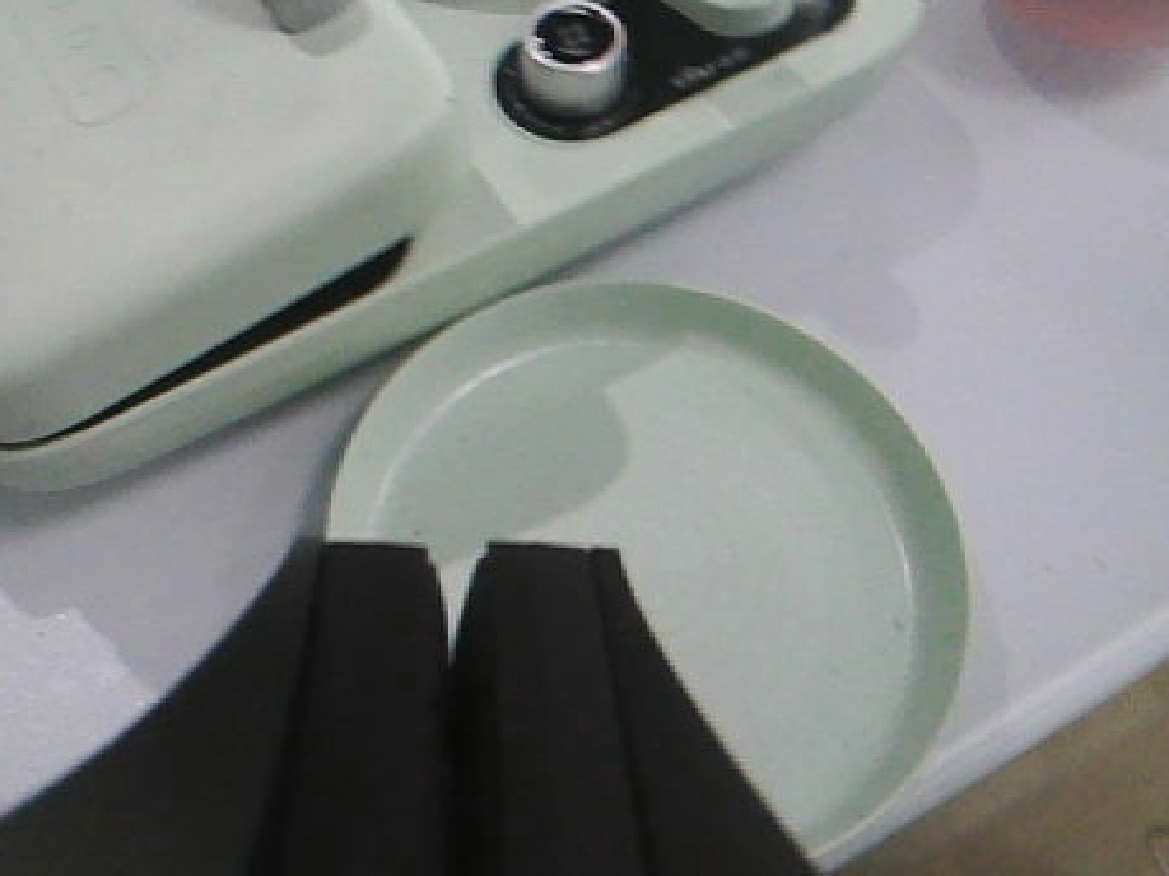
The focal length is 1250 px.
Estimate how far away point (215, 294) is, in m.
0.33
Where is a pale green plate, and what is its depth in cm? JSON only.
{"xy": [660, 536], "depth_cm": 37.8}
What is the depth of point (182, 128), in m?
0.33
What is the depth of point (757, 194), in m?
0.46
